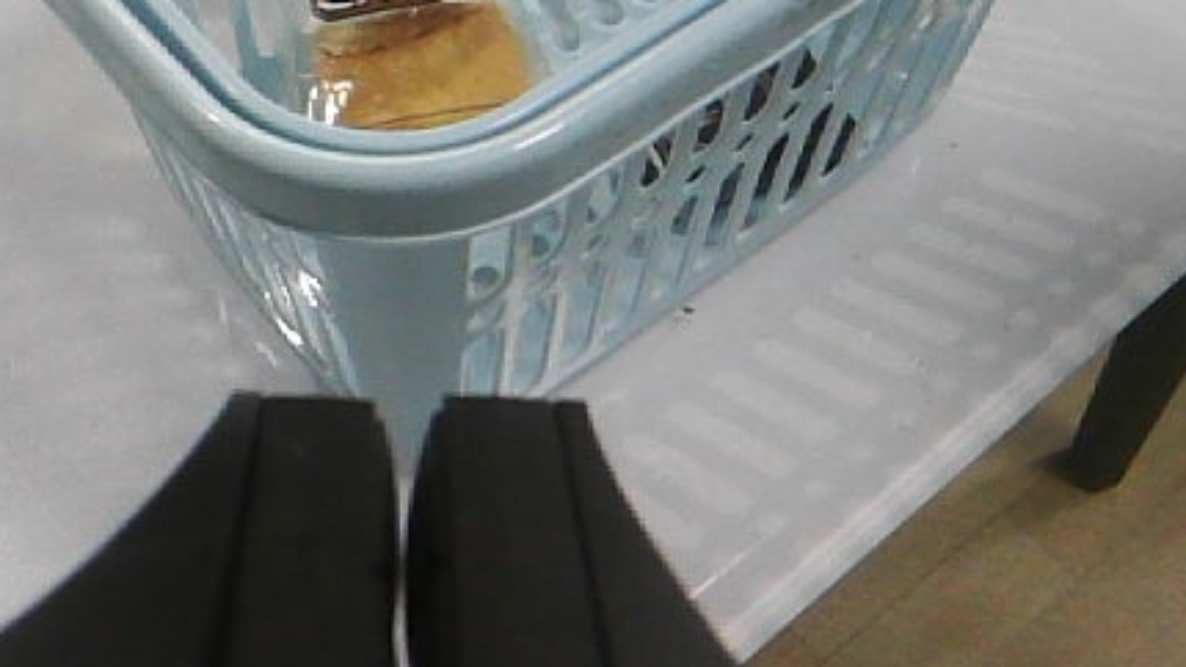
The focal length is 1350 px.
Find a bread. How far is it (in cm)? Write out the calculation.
Pixel: (442, 64)
Opposite edges: (317, 89), (522, 47)
Size in pixels = √((522 - 317)² + (89 - 47)²) = 209 px
Actual size ≈ 7.5 cm
Depth = focal length × actual size / size in pixels = 1350 × 7.5 / 209 = 48.4 cm
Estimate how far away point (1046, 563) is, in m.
1.269
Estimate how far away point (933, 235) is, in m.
0.477
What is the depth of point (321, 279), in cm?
34.8
